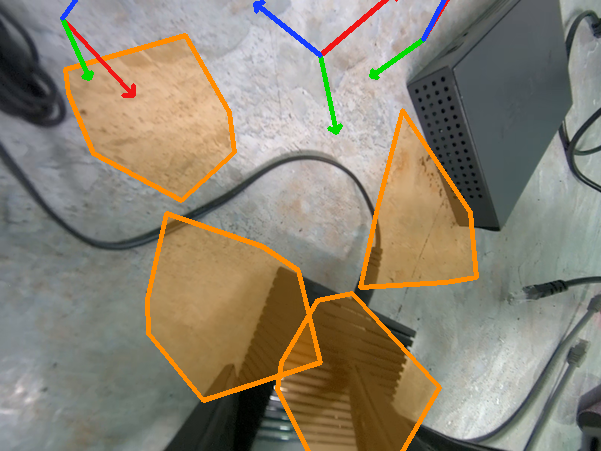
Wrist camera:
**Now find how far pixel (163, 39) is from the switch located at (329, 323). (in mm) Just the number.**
107

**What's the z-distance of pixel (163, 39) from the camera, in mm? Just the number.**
85

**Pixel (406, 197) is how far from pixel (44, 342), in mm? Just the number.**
168

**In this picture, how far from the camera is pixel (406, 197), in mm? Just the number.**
154

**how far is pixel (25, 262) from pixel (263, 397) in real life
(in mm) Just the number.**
79

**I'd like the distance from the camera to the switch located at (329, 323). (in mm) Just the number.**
89

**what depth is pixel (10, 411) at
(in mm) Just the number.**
68

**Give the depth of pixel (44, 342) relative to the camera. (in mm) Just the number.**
71

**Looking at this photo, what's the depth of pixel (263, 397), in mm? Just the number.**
81

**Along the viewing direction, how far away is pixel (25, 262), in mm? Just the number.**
69

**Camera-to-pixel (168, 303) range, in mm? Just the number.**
88

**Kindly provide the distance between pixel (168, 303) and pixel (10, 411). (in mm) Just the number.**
47

